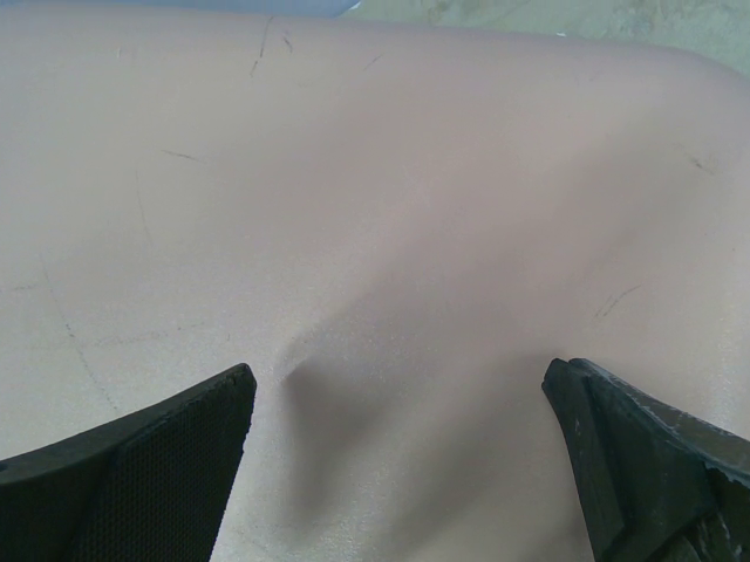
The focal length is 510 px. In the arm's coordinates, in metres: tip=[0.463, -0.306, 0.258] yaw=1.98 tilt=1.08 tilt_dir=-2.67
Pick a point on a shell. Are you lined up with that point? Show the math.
Shell: at (404, 211)
Going straight down, the gripper lands at: (418, 370)
Offset right in the picture ≈ -0.005 m
Offset up in the picture ≈ 0.053 m
Picture right, in the arm's axes = (cos(yaw), sin(yaw)) = (cos(1.98), sin(1.98)) = (-0.398, 0.917)
Picture up, in the arm's axes = (-sin(yaw), cos(yaw)) = (-0.917, -0.398)
Move = offset right · picture right + offset up · picture up = -0.005 · (-0.398, 0.917) + 0.053 · (-0.917, -0.398) = (-0.047, -0.026) m
New position = tip + move = (0.463, -0.306) + (-0.047, -0.026) = (0.416, -0.332) m
Length of the move = √((-0.047)² + (-0.026)²) = 0.054 m
Lined up (within 0.02 m)? 0.054 ≥ 0.02, so no
